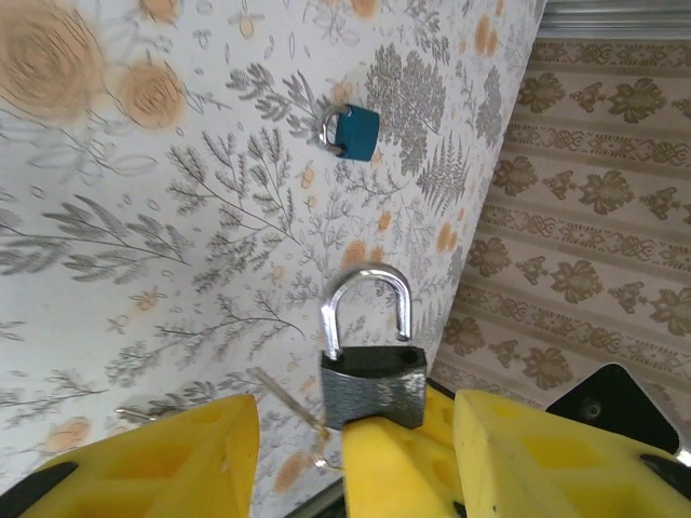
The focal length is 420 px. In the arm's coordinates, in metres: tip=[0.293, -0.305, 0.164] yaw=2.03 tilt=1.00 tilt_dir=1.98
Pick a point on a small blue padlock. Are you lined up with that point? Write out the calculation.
Small blue padlock: at (353, 142)
Spot straight below the gripper: (41, 256)
Gap right in the image ≈ 0.198 m
Gap up in the image ≈ 0.007 m
Image right, in the arm's axes = (cos(yaw), sin(yaw)) = (cos(2.03), sin(2.03)) = (-0.443, 0.896)
Image up, in the arm's axes = (-sin(yaw), cos(yaw)) = (-0.896, -0.443)
Move = gap right · image right + gap up · image up = 0.198 · (-0.443, 0.896) + 0.007 · (-0.896, -0.443) = (-0.094, 0.174) m
Goal = tip + move = (0.293, -0.305) + (-0.094, 0.174) = (0.199, -0.131) m
Distance to move = √((-0.094)² + 0.174²) = 0.198 m
Lined up (within 0.02 m)? 0.198 ≥ 0.02, so no
